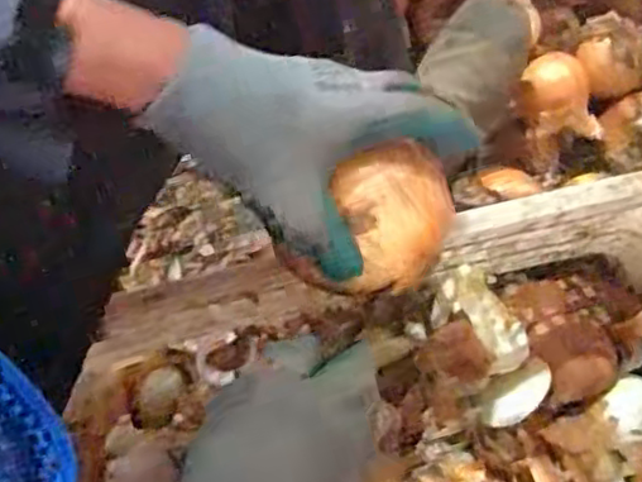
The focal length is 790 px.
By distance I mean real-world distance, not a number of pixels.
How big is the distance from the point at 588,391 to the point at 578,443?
4.3 cm

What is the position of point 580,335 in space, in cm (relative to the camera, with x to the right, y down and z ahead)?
(21.8, 8.0, 64.5)

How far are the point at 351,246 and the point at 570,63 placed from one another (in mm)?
447

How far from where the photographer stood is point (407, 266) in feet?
1.525

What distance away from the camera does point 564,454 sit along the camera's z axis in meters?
0.632

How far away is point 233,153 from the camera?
428mm

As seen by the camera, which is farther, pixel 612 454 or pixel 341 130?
pixel 612 454

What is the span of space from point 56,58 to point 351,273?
189 millimetres

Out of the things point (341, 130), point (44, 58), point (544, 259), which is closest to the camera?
point (44, 58)

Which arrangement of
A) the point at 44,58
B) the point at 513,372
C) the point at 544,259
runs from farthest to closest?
1. the point at 544,259
2. the point at 513,372
3. the point at 44,58

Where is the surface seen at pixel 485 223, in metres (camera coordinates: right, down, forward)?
(0.118, -0.013, 0.553)

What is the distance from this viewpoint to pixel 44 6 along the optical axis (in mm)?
381

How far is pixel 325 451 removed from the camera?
0.383 meters

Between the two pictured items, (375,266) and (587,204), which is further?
(587,204)

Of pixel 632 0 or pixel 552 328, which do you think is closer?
pixel 552 328

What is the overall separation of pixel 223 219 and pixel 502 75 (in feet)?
1.117

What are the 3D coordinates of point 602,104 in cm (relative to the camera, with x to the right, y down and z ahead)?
(30.7, -14.9, 82.6)

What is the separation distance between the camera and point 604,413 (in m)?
0.636

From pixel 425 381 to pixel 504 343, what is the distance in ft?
0.282

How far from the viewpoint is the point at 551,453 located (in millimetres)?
639

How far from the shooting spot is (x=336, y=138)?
444 millimetres

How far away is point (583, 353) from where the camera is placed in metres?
0.639

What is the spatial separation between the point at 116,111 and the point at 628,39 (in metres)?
0.572
